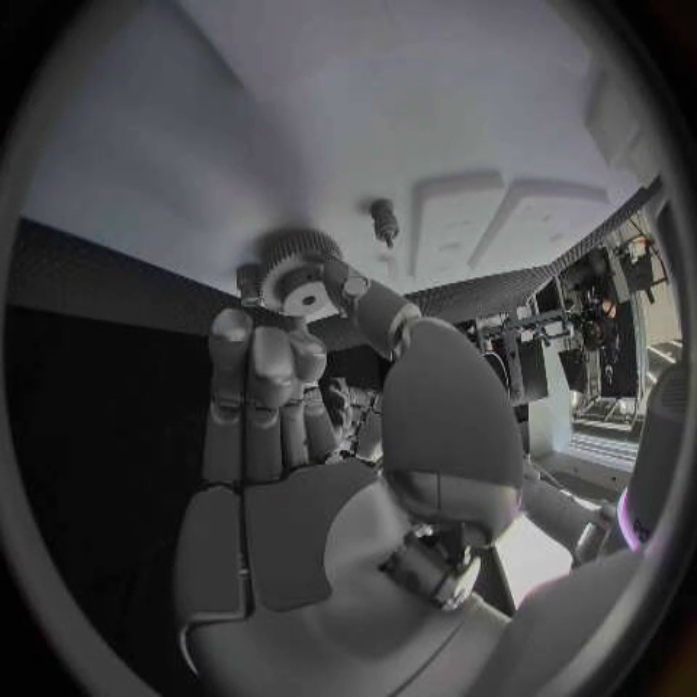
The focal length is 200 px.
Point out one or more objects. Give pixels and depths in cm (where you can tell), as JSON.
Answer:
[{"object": "short peg", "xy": [384, 218], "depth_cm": 9.5}, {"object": "board", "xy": [436, 102]}, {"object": "small toothed gear", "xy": [298, 275], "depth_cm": 11.8}]

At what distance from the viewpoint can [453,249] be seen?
143 mm

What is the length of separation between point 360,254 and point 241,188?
9.8 cm

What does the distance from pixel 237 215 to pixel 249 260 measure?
4.1cm

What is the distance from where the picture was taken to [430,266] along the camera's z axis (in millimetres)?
175

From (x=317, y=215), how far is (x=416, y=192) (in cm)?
5.5

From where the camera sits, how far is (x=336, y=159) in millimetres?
68

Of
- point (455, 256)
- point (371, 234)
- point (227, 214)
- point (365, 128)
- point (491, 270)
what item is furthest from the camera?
point (491, 270)

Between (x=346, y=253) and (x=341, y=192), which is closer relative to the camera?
(x=341, y=192)

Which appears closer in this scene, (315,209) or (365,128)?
(365,128)

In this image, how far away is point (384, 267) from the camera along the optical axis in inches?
6.87

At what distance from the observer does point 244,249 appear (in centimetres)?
11.0

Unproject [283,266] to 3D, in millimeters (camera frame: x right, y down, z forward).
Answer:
(-36, -40, 111)

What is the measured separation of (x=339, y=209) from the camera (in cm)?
9.8

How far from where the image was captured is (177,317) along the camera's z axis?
17.4 centimetres

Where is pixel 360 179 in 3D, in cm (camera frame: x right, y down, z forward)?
(0.8, -6.4, 8.0)

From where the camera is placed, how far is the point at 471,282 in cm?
24.5

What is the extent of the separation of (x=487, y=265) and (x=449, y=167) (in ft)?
0.52
